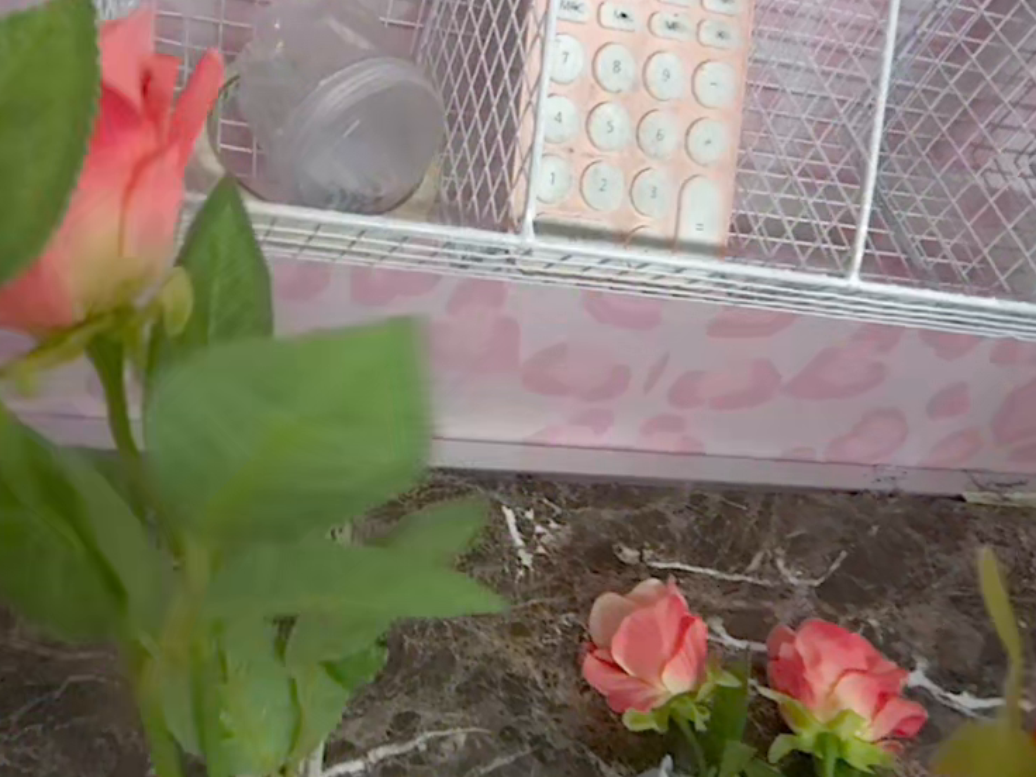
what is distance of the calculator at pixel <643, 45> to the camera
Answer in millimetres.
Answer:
The camera is 322 millimetres from the calculator at pixel <643, 45>.
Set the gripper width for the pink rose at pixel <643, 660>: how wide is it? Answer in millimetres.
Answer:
66 millimetres
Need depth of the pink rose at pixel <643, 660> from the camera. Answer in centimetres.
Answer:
Somewhere near 49.7 centimetres.
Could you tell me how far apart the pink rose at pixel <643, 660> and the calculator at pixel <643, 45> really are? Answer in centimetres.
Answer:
Close to 31.4 centimetres.
